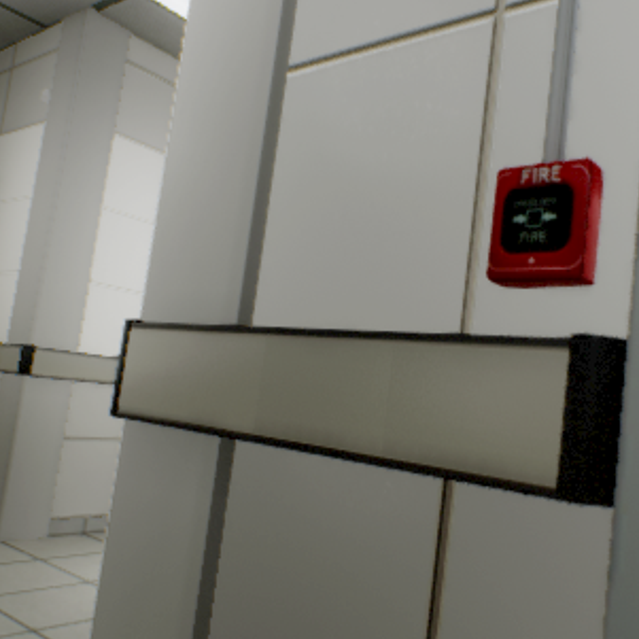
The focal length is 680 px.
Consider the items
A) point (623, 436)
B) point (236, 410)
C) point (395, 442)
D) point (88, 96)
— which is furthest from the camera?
point (88, 96)

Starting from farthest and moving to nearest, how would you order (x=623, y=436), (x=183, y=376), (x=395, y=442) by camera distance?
1. (x=183, y=376)
2. (x=395, y=442)
3. (x=623, y=436)

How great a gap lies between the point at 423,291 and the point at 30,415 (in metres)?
3.93

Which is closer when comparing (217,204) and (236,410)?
(236,410)

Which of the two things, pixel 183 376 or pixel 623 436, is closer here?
pixel 623 436

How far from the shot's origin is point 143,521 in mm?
1251

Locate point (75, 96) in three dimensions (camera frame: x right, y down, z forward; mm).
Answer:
(-1467, -1374, 4537)

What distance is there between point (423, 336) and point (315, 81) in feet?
1.78

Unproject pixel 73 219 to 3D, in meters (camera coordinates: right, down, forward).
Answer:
(-1.49, -0.61, 4.53)

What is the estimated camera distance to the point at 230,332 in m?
1.14

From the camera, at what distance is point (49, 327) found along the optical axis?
4.44 m

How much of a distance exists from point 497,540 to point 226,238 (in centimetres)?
70

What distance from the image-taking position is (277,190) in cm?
120

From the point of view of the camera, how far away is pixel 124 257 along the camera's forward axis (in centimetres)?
481

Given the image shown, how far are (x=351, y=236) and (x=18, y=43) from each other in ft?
16.8

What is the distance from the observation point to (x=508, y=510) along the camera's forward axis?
798 mm

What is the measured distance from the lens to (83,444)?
15.2 ft

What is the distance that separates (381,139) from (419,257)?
8.5 inches

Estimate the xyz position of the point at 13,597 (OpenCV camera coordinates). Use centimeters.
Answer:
(-134, 125, 325)

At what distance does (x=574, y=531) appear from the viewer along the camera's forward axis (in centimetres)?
74

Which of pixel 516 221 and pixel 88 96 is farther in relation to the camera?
pixel 88 96

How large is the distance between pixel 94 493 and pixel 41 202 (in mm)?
1884

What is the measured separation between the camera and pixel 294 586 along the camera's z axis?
1.02 metres
